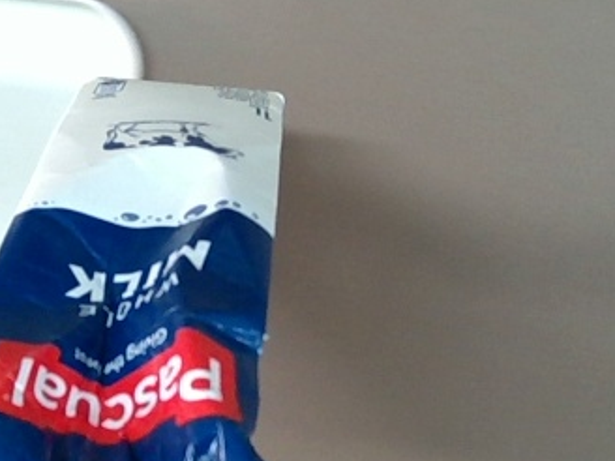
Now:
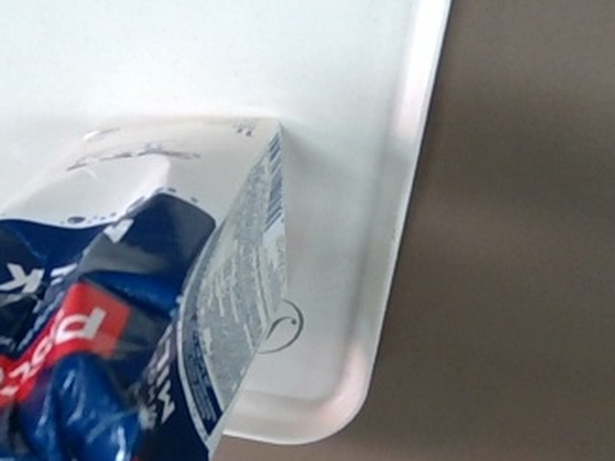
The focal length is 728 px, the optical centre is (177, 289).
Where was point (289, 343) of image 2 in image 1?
hidden
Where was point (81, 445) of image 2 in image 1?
moved
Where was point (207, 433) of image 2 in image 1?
moved
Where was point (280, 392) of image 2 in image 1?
hidden
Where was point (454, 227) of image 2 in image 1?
hidden
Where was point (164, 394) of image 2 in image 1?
moved
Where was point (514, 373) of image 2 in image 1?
hidden
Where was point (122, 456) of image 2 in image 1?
moved
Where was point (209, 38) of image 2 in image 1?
out of view
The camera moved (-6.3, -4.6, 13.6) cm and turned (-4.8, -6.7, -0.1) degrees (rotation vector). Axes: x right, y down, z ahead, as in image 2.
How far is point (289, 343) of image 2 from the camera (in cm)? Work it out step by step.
Match in image 1: hidden, so can't triangulate
Depth by eye ≈ 29.7 cm
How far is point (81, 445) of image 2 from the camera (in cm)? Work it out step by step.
Match in image 1: it moved, so can't triangulate
Depth by eye ≈ 10.0 cm
